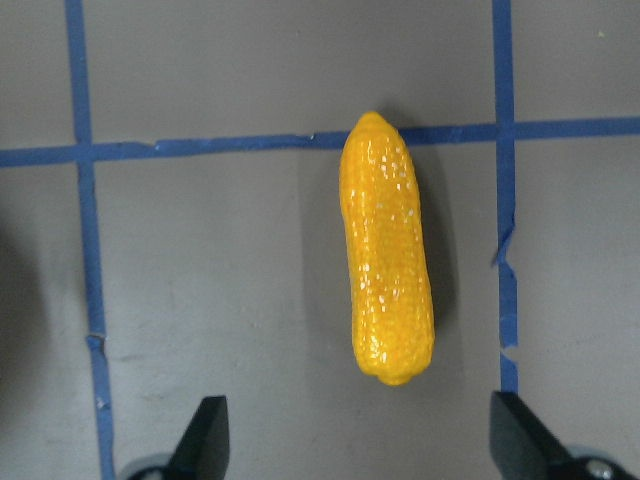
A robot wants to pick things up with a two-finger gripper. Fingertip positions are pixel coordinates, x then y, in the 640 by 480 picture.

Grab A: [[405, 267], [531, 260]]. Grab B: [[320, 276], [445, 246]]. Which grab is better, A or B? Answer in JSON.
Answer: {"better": "B", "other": "finger_hits_object"}

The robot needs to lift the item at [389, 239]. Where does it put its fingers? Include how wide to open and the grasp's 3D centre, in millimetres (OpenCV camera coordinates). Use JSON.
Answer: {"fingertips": [[326, 250], [437, 240]], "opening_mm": 60, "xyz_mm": [30, 5, 249]}

